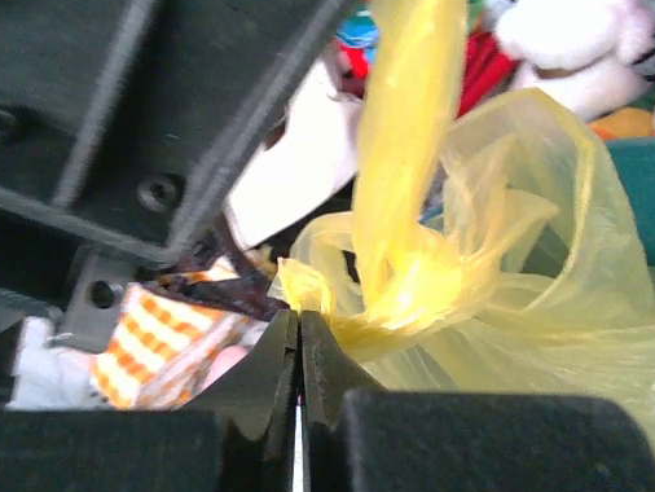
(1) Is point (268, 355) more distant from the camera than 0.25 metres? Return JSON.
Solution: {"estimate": false}
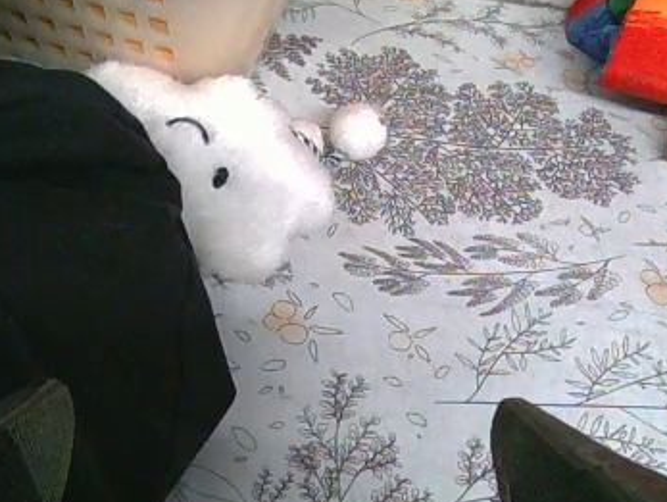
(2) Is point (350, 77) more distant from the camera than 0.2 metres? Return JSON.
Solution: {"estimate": true}
